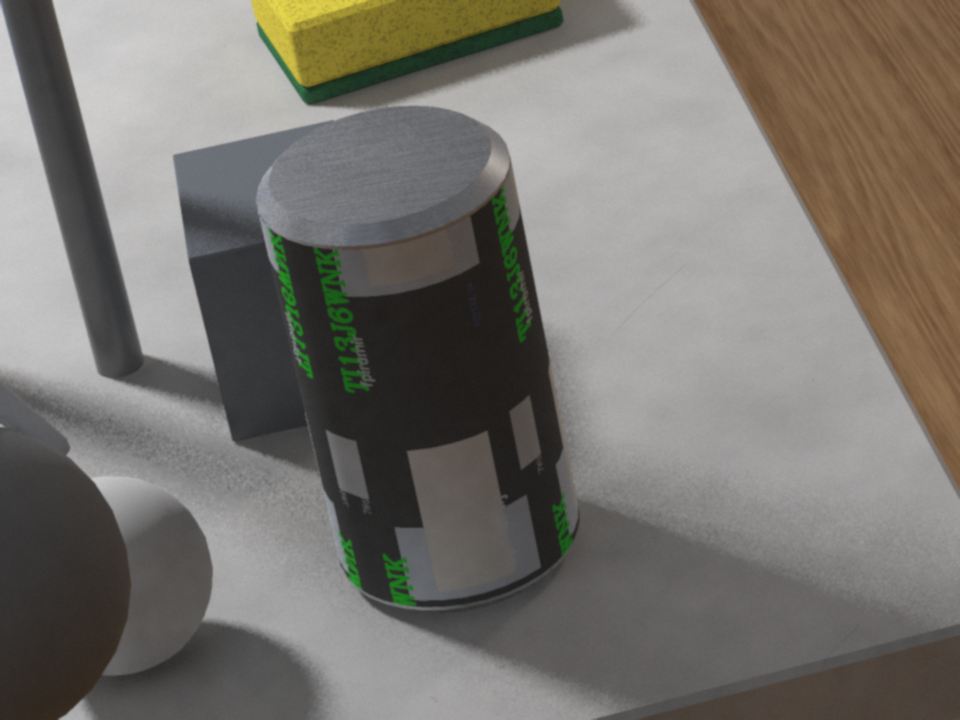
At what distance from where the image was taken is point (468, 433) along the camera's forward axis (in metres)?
1.091

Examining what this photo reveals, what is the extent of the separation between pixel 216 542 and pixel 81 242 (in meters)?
0.110

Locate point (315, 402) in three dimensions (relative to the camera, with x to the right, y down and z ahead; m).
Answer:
(-0.043, 0.011, 1.100)

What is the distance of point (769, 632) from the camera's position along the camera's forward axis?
1093 mm

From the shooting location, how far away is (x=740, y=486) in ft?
3.773

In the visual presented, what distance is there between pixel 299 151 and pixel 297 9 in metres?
0.276

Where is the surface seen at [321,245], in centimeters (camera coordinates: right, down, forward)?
(-4.0, -2.9, 106.2)

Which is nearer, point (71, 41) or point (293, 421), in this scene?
point (293, 421)

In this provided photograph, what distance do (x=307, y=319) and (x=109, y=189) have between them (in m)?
0.280

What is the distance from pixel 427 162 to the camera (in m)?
1.079

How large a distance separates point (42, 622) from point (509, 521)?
396 millimetres

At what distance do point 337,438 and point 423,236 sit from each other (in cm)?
7.0

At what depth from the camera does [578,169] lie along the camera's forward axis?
1308mm

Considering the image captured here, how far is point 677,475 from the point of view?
3.804ft

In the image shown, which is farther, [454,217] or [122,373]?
[122,373]

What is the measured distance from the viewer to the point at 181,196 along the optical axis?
1209 millimetres

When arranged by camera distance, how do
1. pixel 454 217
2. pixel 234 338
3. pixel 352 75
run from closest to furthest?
pixel 454 217, pixel 234 338, pixel 352 75

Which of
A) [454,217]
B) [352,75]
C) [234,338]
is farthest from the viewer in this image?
[352,75]

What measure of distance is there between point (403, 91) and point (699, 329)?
0.623 ft

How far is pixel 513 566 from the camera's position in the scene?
3.661 feet

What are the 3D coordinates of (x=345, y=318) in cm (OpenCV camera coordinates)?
(-3.4, -1.0, 107.3)

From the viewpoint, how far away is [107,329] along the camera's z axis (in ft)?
4.077
